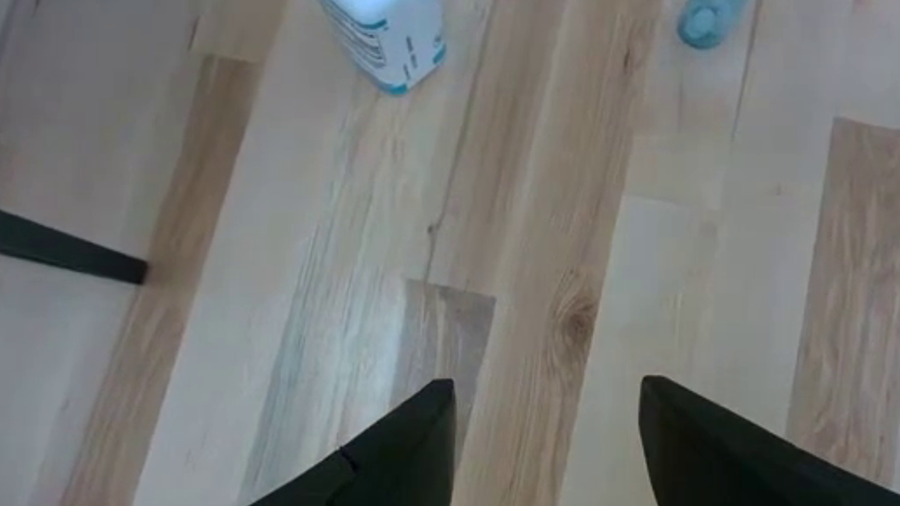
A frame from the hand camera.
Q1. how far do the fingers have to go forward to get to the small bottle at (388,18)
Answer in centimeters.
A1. About 13.6 centimeters.

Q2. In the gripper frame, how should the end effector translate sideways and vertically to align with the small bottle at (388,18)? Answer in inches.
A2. Left 2.0 inches / up 3.3 inches.

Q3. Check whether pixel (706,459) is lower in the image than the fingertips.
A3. Yes.

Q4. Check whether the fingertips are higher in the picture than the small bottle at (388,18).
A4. No.

